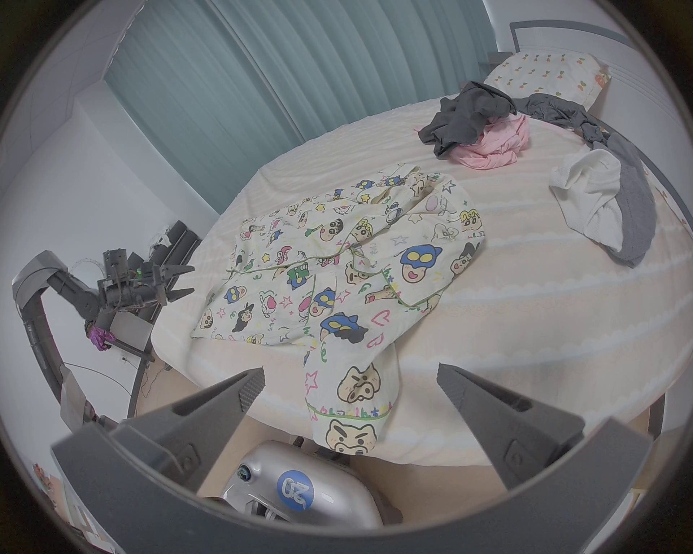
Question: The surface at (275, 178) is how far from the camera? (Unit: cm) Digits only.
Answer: 84.7

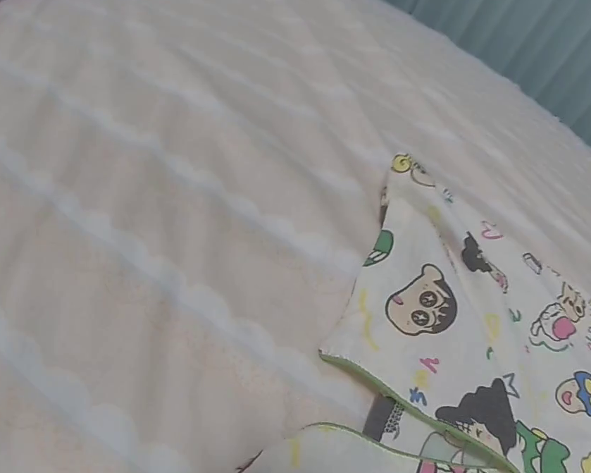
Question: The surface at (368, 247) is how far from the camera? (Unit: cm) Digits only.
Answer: 24.7

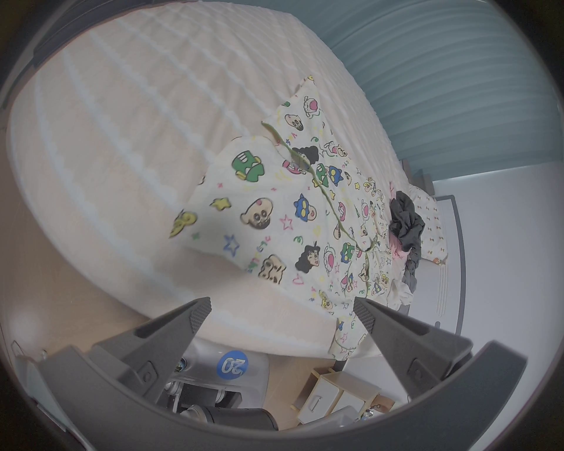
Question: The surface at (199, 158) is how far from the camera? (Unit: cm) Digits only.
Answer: 17.3

